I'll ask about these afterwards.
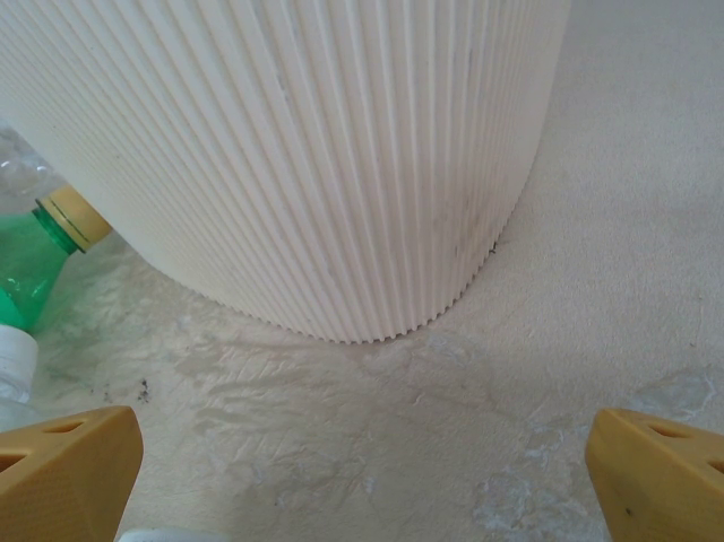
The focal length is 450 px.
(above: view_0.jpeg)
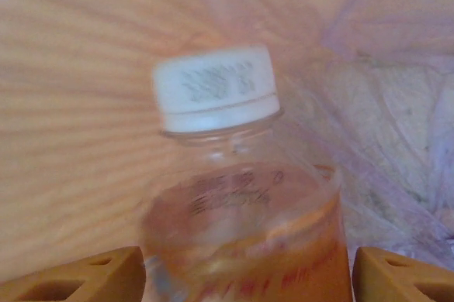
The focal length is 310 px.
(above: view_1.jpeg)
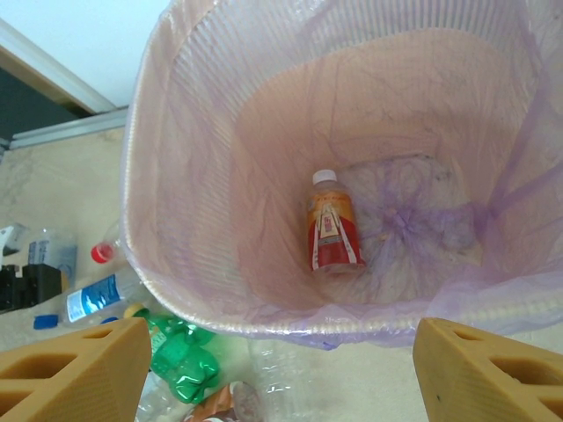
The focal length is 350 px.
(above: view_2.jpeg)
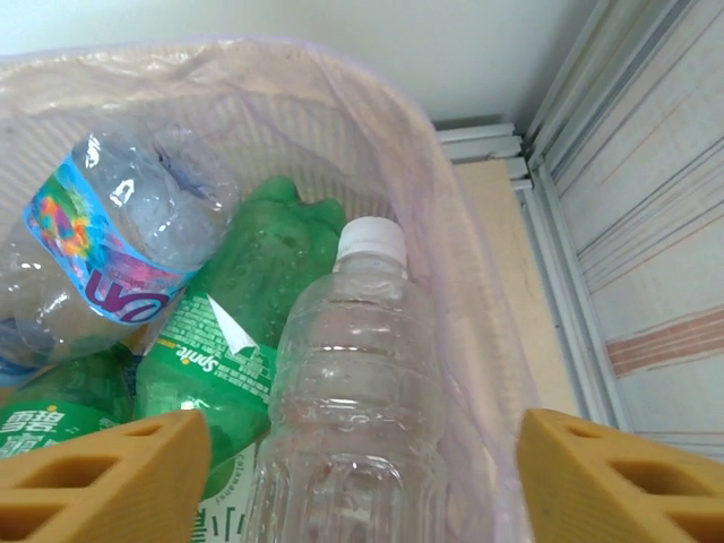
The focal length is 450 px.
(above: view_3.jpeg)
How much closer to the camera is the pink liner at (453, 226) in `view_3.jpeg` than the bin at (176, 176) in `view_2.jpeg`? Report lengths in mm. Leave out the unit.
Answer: 87
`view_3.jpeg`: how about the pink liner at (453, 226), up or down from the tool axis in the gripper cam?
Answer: up
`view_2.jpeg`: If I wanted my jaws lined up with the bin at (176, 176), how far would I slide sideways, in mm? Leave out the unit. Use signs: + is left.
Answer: +71
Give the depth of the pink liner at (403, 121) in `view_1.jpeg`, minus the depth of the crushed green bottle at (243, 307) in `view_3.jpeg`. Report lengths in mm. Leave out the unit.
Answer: -46
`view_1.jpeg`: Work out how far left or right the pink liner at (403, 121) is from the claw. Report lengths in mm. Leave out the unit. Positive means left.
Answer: -69
